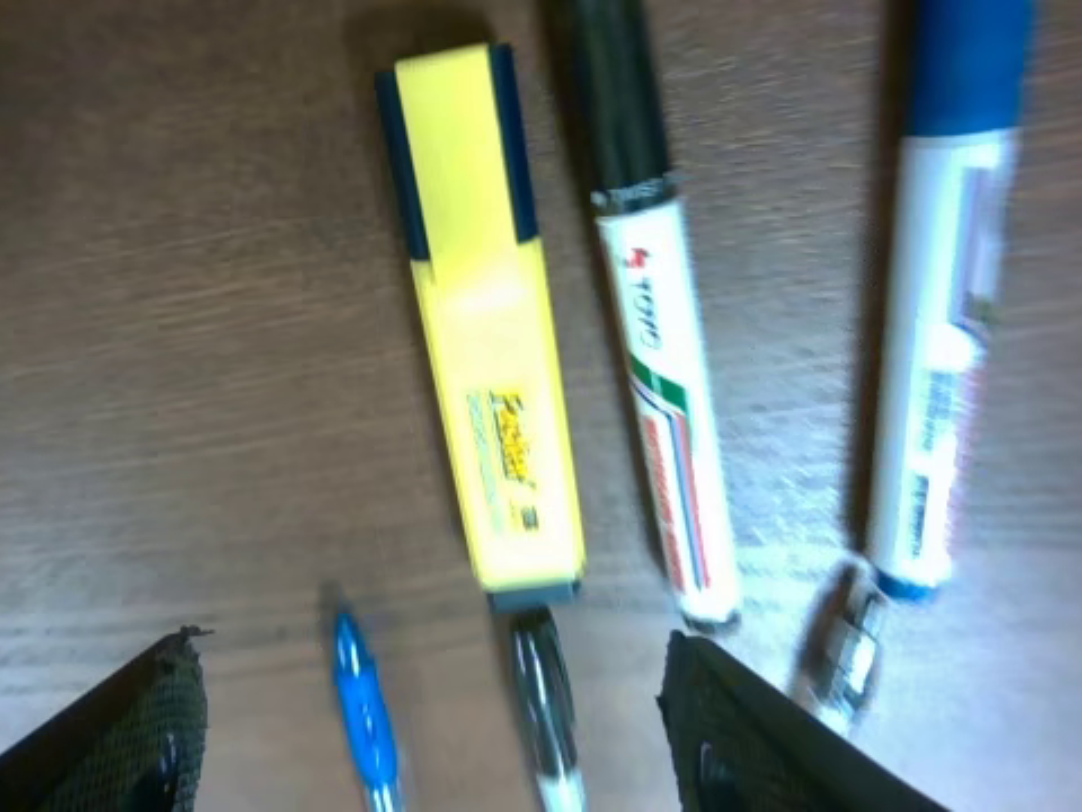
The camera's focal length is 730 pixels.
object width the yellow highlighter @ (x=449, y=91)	2.4 centimeters.
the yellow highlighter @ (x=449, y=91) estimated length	11.5 centimeters.
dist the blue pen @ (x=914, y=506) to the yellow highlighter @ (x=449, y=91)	12.6 centimeters.
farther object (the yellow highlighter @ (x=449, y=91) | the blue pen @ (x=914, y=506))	The blue pen.
